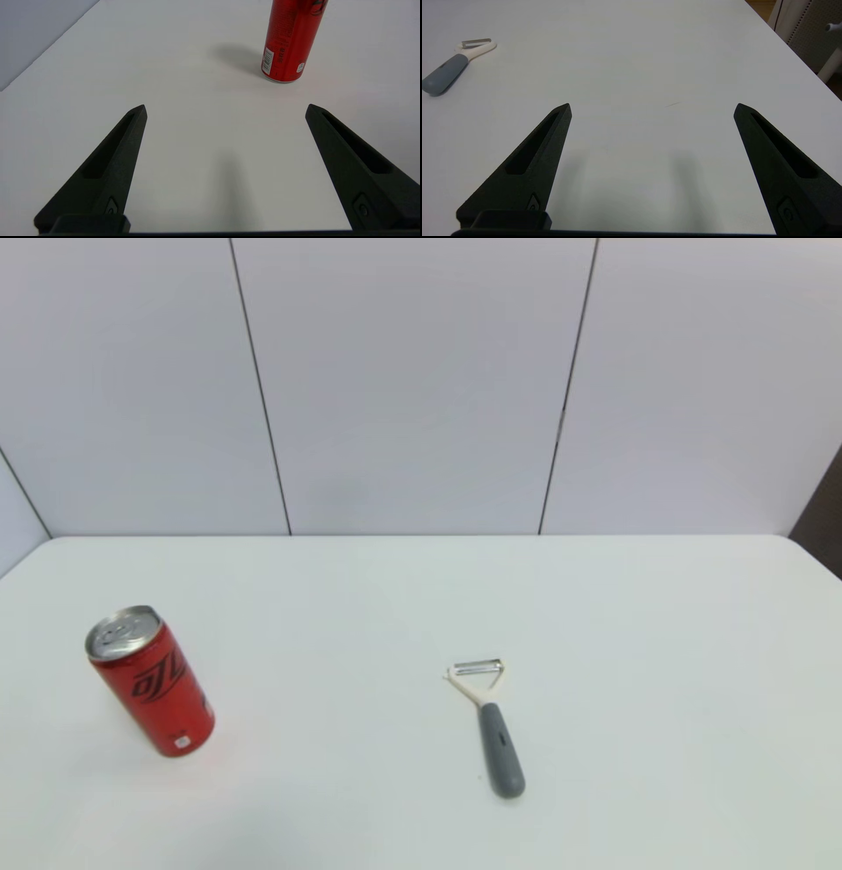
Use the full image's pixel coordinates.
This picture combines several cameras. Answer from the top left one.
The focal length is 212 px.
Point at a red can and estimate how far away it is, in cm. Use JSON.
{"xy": [290, 39], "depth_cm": 24.0}
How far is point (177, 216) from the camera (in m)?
0.165
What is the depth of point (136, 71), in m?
0.308
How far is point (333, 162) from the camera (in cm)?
9.4
